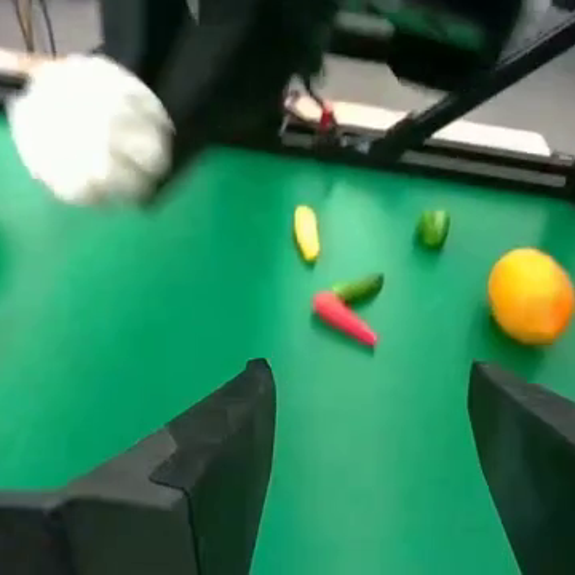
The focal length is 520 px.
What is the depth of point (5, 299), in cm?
34.6
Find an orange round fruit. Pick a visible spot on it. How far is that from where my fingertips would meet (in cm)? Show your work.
Where the fingertips would meet: at (375, 382), depth ≈ 11.0 cm
Orange round fruit: at (531, 286), depth ≈ 35.2 cm
Forward = object depth - fingertip depth = 35.2 - 11.0 = 24.2 cm
Right of the fingertips ≈ 12.9 cm
Down from the fingertips ≈ -2.3 cm
Straight-line distance = √(forward² + right² + down²) = √(24.2² + 12.9² + (-2.3)²) = 27.5 cm
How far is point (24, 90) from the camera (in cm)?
57.3
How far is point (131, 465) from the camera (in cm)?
6.3
